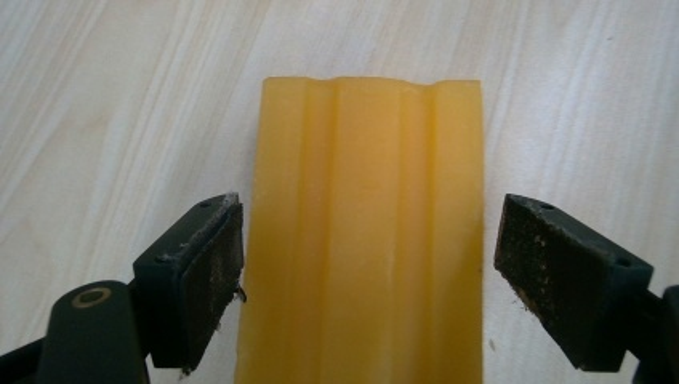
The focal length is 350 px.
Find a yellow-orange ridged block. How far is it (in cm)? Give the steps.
Position in the image: (361, 312)
Endpoints: (250, 230), (480, 232)
Apparent size = √((480 - 250)² + (232 - 230)²) = 230 px
Actual size ≈ 6.9 cm
Distance = focal length · actual size / apparent size = 350 · 6.9 / 230 = 10.5 cm
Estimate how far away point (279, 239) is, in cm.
10.5
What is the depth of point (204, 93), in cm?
14.8
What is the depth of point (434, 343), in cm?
9.8
